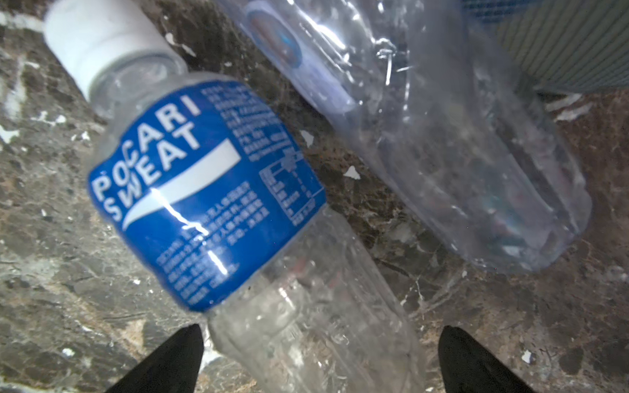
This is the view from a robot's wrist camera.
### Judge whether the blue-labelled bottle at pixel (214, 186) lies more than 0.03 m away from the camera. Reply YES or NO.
YES

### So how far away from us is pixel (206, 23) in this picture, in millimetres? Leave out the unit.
114

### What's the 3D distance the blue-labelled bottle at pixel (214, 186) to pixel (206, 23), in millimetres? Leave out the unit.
92

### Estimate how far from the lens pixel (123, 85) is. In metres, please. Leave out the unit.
0.074

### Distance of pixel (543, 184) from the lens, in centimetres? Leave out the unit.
7.7

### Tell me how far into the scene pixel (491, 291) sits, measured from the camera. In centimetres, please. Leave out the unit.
13.7

